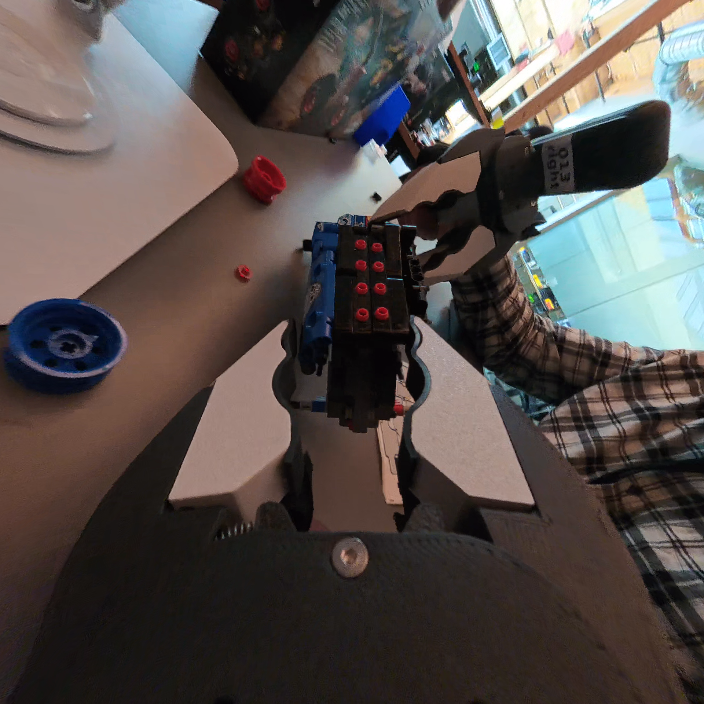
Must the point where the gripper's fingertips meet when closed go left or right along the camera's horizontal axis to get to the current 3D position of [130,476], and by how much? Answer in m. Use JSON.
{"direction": "left", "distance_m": 0.049}

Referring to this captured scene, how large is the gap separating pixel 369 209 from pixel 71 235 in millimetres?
391

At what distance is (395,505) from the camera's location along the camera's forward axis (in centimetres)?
23.3

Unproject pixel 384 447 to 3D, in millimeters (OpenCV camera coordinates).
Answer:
(28, 81, 250)

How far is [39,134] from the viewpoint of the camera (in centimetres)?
13.2

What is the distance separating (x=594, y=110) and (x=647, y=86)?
1.774ft

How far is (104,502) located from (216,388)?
3.7 centimetres

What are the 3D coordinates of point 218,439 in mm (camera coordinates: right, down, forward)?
(-34, 22, 74)

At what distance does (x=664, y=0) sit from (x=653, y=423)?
14.178 feet

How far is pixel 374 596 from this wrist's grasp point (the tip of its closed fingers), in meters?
0.119

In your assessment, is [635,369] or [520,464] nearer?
[520,464]

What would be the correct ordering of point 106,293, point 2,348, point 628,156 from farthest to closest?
point 628,156, point 106,293, point 2,348

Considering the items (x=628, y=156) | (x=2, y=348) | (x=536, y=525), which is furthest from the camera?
(x=628, y=156)

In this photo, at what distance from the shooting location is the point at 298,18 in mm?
234

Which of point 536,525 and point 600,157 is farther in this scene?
point 600,157

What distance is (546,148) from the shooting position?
231mm

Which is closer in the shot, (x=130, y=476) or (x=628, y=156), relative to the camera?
(x=130, y=476)

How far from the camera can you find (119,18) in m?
0.206

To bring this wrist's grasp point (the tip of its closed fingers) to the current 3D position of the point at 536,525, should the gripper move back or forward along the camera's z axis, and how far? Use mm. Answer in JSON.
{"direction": "back", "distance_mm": 95}

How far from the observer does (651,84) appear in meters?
3.349

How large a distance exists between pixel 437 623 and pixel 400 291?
0.382 feet

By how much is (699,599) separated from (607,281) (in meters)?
4.208

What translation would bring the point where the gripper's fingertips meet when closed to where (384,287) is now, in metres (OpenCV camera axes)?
(0.015, -0.015, -0.015)

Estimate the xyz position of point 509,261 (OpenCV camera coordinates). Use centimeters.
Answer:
(20.8, -12.0, 39.1)

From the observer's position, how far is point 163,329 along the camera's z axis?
14.8cm

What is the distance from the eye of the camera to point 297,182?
31.1 cm

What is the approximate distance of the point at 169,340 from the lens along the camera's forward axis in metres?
0.149
